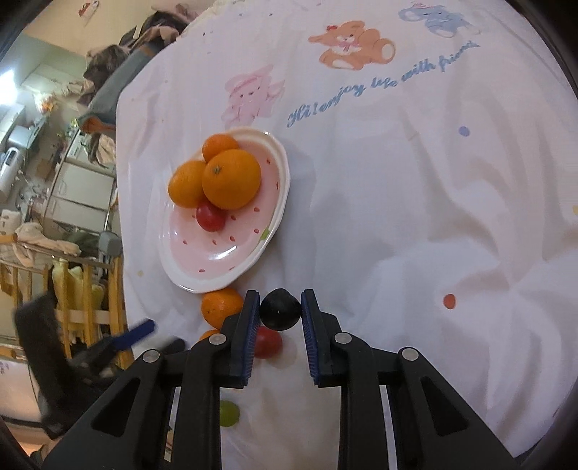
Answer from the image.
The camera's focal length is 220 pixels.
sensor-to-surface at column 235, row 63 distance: 32 centimeters
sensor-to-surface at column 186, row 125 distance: 33 centimeters
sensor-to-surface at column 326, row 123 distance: 19 centimeters
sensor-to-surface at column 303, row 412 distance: 14 centimeters
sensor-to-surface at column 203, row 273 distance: 23 centimeters
